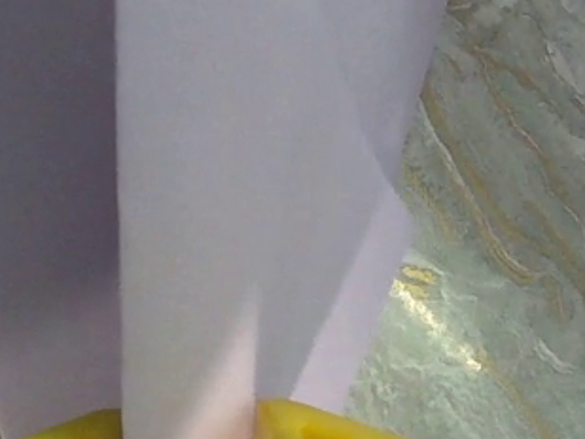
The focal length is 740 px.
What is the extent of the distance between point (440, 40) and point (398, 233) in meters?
0.043

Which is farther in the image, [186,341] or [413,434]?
[413,434]

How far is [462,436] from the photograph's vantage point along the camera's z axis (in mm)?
131

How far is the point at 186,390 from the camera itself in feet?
0.264

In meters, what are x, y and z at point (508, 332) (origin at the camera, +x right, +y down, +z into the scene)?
(0.038, 0.020, 0.140)

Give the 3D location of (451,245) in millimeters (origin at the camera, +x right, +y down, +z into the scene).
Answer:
(28, 4, 140)

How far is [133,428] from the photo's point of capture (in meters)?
0.077

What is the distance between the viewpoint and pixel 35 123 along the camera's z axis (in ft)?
0.363

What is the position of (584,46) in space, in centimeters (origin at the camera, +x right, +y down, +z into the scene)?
(6.3, -3.8, 16.9)

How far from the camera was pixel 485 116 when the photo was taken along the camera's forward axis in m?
0.152

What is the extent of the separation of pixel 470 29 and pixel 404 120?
29 millimetres

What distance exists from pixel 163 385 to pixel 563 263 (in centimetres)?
9.7

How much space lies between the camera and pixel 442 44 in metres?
0.152

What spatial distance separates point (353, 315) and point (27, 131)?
0.199ft

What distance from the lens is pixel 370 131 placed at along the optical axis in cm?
13.2

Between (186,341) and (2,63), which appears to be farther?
(2,63)

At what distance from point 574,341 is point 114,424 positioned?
95 mm

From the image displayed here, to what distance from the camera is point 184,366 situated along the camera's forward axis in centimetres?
8.0

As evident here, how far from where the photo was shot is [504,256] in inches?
5.68

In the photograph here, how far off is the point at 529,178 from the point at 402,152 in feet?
0.093
